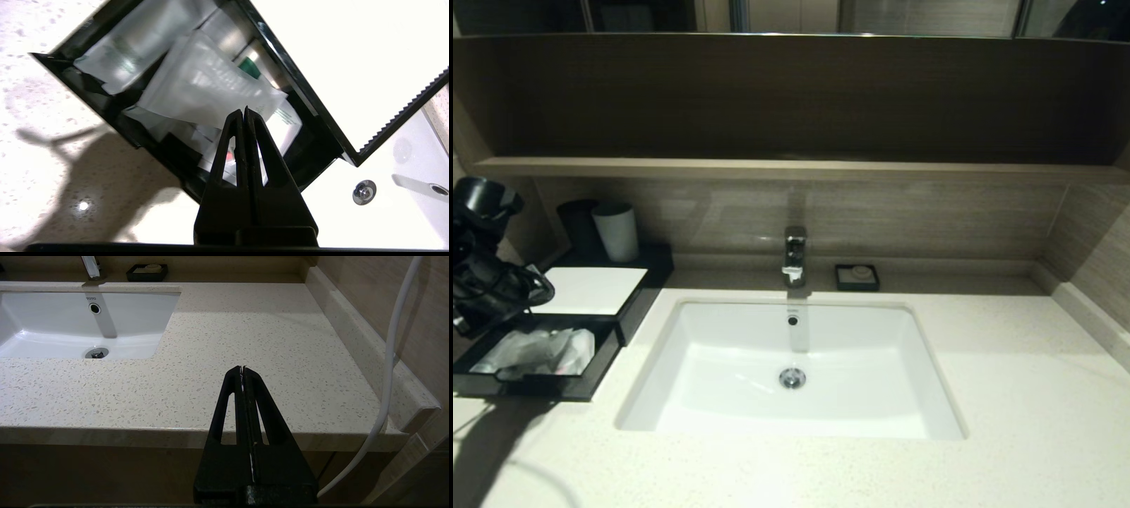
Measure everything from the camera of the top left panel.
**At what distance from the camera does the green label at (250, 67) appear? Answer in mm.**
Its depth is about 184 mm.

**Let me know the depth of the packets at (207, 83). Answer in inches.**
The camera is 6.6 in from the packets at (207, 83).

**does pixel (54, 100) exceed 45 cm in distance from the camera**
no

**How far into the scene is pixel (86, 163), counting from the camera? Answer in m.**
Its depth is about 0.207 m.

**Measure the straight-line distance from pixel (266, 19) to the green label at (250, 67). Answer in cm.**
My estimate is 4.2 cm.

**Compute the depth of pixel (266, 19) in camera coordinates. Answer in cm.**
14.8 cm from the camera.

